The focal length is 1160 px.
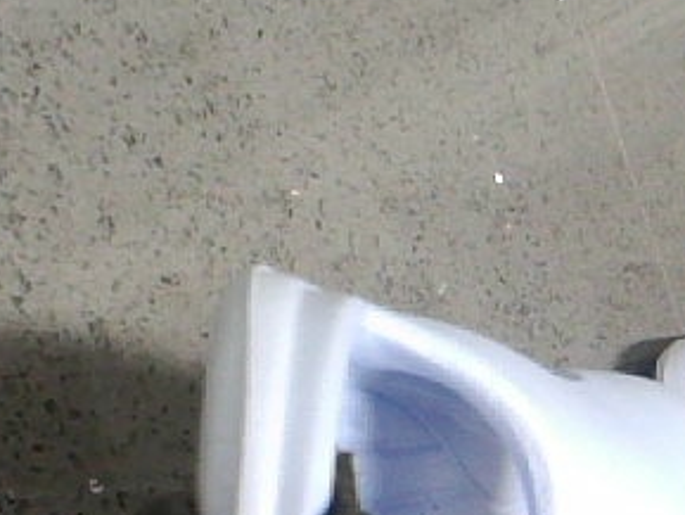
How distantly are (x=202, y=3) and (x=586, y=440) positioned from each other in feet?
0.593

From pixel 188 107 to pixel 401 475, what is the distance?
140 mm

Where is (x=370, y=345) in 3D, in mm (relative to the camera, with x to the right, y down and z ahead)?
(4, 12, 153)

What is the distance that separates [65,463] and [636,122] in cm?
34.5

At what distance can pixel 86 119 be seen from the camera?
0.853 ft

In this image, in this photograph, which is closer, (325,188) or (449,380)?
(449,380)

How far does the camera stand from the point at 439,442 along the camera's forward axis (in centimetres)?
17.7

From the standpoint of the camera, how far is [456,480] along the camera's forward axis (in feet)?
0.574

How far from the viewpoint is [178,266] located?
0.265m

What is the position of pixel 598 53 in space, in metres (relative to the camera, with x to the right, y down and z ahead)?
(0.106, -0.084, 0.498)

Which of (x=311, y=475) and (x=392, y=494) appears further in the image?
(x=392, y=494)

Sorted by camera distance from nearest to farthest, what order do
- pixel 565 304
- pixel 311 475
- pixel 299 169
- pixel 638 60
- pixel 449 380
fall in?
pixel 311 475
pixel 449 380
pixel 299 169
pixel 565 304
pixel 638 60

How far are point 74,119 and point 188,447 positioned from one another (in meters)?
0.077

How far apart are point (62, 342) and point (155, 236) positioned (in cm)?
4.1

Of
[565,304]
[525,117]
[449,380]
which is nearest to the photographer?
[449,380]

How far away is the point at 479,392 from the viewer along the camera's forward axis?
162mm

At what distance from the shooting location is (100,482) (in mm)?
226

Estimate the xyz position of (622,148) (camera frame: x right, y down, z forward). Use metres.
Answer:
(0.112, -0.043, 0.482)

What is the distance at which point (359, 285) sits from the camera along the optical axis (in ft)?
1.036

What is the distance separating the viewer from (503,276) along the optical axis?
374 millimetres

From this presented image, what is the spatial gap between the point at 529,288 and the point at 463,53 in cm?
8.6

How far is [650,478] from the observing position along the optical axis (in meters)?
0.179
